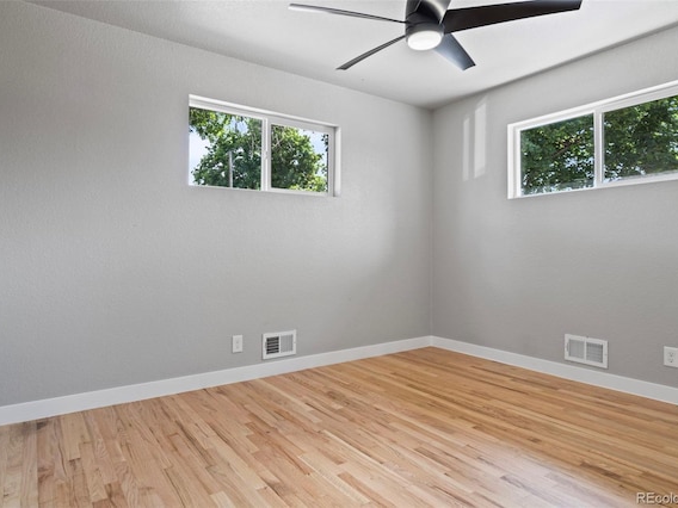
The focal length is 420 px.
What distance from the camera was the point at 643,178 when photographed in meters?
3.01

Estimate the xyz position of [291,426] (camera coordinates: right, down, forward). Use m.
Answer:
(-0.27, 0.99, 2.38)

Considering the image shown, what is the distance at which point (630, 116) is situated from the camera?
311 centimetres

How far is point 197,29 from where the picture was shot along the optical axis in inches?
109

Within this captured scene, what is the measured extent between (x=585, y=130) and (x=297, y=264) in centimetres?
257

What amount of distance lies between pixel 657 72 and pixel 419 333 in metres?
2.90

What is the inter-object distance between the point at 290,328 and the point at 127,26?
8.14 feet

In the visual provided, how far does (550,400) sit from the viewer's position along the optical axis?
112 inches

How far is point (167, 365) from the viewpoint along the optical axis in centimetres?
292

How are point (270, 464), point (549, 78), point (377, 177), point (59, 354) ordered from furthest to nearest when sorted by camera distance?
point (377, 177), point (549, 78), point (59, 354), point (270, 464)

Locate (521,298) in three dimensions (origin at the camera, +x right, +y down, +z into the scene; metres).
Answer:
(1.60, 0.39, 3.70)

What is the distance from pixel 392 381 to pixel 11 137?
9.84 ft

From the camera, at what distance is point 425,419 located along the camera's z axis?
2496 millimetres

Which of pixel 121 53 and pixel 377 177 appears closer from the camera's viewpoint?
pixel 121 53

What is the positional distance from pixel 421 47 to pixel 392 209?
2.03 metres

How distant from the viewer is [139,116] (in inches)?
111

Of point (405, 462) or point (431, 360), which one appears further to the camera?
point (431, 360)

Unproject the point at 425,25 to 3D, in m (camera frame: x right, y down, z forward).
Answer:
(0.45, -1.18, 2.16)

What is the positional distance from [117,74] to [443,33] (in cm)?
210

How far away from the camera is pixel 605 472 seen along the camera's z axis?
1885mm

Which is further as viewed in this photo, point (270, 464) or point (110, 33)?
point (110, 33)

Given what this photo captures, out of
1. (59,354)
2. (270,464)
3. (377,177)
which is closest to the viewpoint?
(270,464)

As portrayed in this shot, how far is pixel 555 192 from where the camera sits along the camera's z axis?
3.49 m
